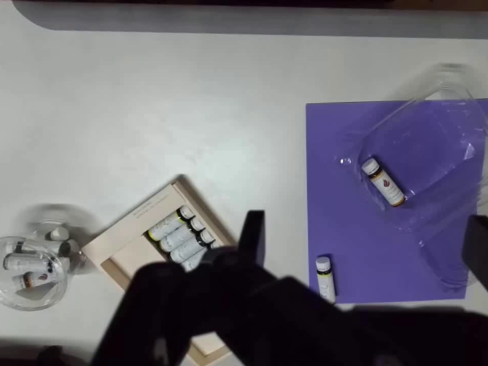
* **the purple sheet breadth:** 25.9 centimeters
* **distance from the box at column 145, row 213 to the purple sheet at column 320, row 213:** 25.8 centimeters
* **the purple sheet camera depth:** 57.1 centimeters
